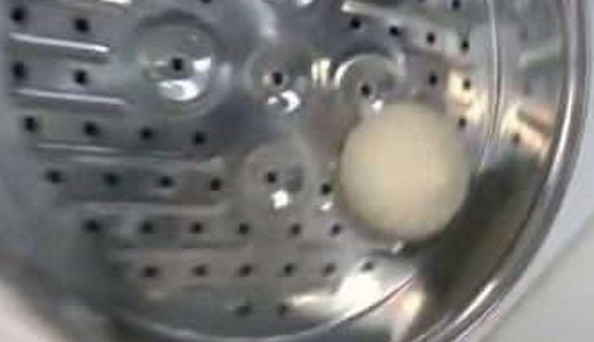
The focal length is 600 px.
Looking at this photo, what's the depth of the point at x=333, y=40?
The depth at the point at x=333, y=40 is 33.4 centimetres.
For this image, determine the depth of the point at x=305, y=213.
The image puts the point at x=305, y=213 at a depth of 33.8 centimetres.
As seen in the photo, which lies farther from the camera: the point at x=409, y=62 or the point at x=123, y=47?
Out of the point at x=409, y=62 and the point at x=123, y=47, the one further from the camera is the point at x=409, y=62.
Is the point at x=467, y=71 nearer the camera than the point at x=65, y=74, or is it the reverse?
Of the point at x=65, y=74 and the point at x=467, y=71, the one nearer the lens is the point at x=65, y=74.
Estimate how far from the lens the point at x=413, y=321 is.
The estimated depth of the point at x=413, y=321 from the camera is 30.3 centimetres.
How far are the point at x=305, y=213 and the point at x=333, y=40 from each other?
From the point at x=305, y=213 to the point at x=333, y=40 it is 9.6 centimetres.
